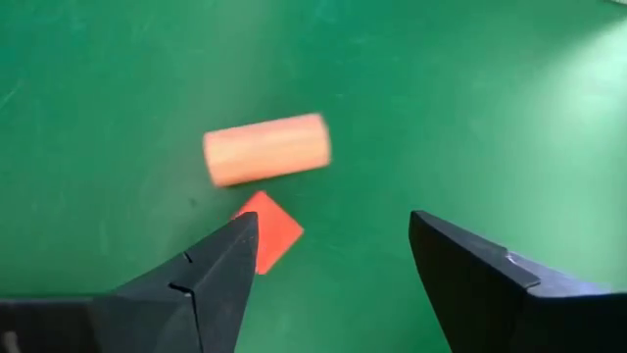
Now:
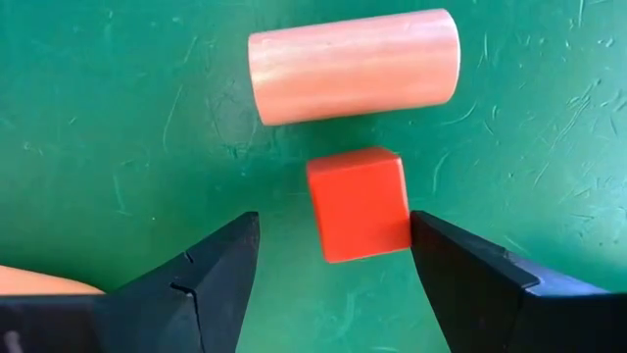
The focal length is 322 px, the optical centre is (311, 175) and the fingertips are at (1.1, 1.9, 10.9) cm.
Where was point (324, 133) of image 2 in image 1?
[253, 189]
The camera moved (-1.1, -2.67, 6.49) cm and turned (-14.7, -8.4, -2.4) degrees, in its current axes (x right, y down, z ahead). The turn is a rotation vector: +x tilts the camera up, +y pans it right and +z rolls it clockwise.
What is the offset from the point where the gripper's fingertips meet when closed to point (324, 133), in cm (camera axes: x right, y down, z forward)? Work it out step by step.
Match in image 1: (253, 189)
Lens distortion: small
Without the rotation = (253, 189) rotated by (14.7, 8.4, 2.4) degrees = (302, 104)
Disparity in y = 104 - 133 = -29 px
Pixels from centre = 104 - 175 = -71 px
Depth = (focal length × move down - pixels from centre × move ahead) / disparity = (322 × (-2.67) - (-71) × 6.49) / (-29) = (-859.74 - (-460.79)) / (-29) = -398.95 / (-29) = 13.8 cm
Right of the camera = (x - centre x) × depth / focal length = (324 - 311) × 13.8 / 322 = 0.6 cm
Down from the camera = (y - centre y) × depth / focal length = (133 - 175) × 13.8 / 322 = -1.8 cm
Offset = (right, down, depth) - fingertips = (0.6, -1.8, 13.8) - (1.1, 1.9, 10.9) = (-0.5, -3.7, 2.9) cm
Would the fingertips close on that exact spot? no
